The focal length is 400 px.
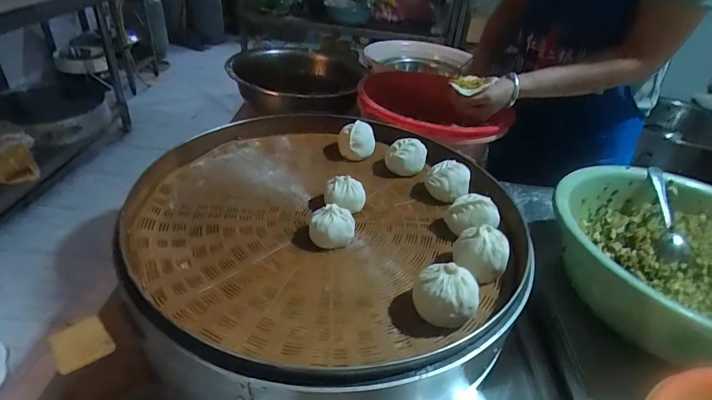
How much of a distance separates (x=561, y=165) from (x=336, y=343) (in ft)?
2.344

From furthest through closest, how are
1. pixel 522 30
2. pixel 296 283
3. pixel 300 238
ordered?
pixel 522 30
pixel 300 238
pixel 296 283

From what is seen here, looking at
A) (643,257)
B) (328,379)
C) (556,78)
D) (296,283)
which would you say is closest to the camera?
(328,379)

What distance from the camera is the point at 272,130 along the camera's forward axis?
0.693 m

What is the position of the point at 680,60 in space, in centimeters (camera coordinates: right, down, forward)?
(172.8, -74.2, 215.0)

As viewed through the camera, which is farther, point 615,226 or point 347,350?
point 615,226

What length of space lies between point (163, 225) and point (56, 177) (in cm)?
171.1

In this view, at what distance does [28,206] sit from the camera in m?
1.731

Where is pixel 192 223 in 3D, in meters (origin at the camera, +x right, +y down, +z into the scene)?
(-0.206, 0.029, 0.508)

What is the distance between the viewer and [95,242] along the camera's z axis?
1636 mm

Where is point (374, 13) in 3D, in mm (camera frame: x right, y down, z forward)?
(116, -1174, 2538)

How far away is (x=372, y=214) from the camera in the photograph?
22.14 inches

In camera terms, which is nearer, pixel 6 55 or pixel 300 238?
pixel 300 238

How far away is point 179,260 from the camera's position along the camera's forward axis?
0.448 metres

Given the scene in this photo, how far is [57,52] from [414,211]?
257.6 centimetres

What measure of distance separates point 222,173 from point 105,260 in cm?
124.5

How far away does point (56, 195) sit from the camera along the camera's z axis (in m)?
1.769

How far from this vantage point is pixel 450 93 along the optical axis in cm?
75.5

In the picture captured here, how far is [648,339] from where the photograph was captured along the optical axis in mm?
482

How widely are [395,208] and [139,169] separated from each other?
5.716ft

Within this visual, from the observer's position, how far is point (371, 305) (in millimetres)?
429

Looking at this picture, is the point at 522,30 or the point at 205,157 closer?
the point at 205,157

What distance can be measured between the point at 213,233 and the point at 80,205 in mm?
1631
